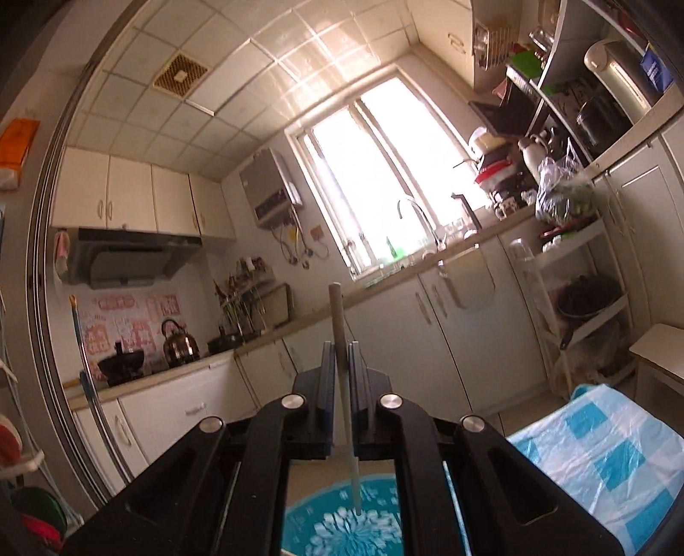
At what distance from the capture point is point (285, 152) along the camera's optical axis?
1.870 meters

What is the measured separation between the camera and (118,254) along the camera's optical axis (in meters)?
1.096

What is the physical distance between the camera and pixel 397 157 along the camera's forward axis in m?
1.630

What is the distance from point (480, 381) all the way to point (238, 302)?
1688 millimetres

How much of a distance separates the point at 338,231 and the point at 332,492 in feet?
5.571

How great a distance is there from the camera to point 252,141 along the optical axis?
1.873 m

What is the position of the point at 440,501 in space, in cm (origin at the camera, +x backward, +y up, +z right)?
(-3.9, -4.5, 2.1)

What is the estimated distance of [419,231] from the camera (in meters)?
1.578

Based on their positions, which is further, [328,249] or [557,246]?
[328,249]

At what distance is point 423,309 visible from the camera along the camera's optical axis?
1020 millimetres

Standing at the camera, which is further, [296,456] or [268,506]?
[296,456]

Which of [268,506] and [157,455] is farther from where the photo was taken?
[157,455]

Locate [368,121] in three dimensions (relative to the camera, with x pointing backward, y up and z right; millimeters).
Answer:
(-1697, 1243, 199)

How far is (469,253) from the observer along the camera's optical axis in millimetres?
816

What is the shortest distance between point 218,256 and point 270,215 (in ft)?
2.393

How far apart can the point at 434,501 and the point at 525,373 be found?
1.151 m

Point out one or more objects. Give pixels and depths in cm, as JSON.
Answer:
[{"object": "white tiled ceiling", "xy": [240, 73], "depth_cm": 115.4}]

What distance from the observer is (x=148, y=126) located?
1.138m
